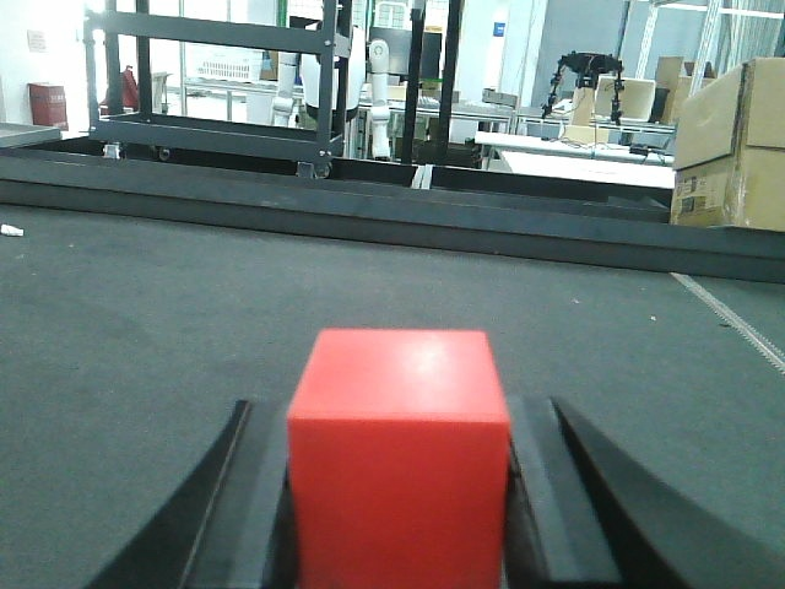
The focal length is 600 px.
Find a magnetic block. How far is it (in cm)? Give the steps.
Pixel: (399, 417)
Edges: (290, 459), (507, 459)
Size in pixels = 507 - 290 = 217 px
Physical size ~ 3.3 cm
Depth = focal length * physical size / size in pixels = 600 * 3.3 / 217 = 9.1 cm
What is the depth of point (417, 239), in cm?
97.3
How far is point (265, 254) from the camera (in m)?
0.89
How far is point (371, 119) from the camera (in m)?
2.65
